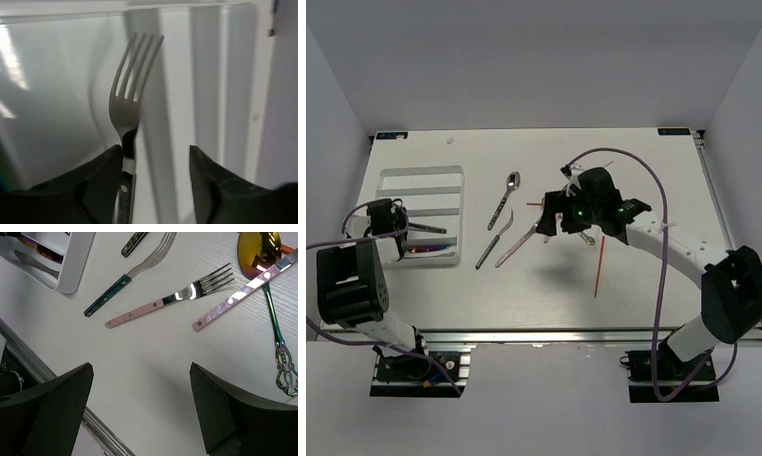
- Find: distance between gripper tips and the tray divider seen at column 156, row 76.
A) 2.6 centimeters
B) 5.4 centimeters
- B)
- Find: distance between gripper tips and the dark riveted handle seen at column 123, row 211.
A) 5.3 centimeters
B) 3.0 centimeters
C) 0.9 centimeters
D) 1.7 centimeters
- A)
